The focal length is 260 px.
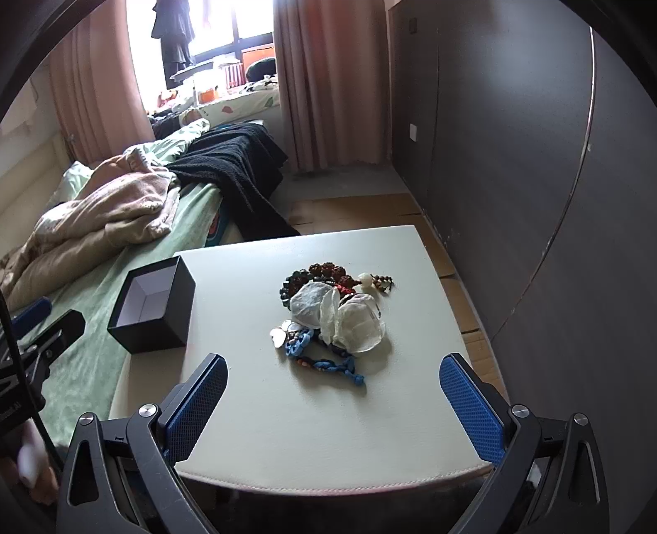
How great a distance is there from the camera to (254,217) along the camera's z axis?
0.842 metres

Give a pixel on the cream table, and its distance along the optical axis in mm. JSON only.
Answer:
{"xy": [312, 421], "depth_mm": 205}

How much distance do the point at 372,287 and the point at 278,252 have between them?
0.518 feet

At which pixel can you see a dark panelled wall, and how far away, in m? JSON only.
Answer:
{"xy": [536, 164], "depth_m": 0.405}

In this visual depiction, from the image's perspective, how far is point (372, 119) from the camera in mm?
1390

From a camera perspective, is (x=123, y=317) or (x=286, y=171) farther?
(x=286, y=171)

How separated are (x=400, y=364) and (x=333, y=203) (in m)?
1.209

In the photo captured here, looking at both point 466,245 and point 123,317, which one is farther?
point 466,245

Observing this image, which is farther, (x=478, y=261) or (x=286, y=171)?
(x=286, y=171)

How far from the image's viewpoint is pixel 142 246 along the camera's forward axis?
0.467 meters

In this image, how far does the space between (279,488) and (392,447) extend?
0.352 ft

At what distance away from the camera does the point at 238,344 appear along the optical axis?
27.6 cm

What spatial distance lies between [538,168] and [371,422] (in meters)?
0.607

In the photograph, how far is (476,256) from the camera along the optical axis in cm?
75.2

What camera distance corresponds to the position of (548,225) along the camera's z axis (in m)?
0.403

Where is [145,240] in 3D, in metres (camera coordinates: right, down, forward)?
(-0.411, -0.067, 0.466)

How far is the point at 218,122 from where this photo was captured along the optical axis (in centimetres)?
141.7

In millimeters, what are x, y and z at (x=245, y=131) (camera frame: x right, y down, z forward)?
(-393, -645, 1048)

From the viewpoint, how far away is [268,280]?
0.350 metres
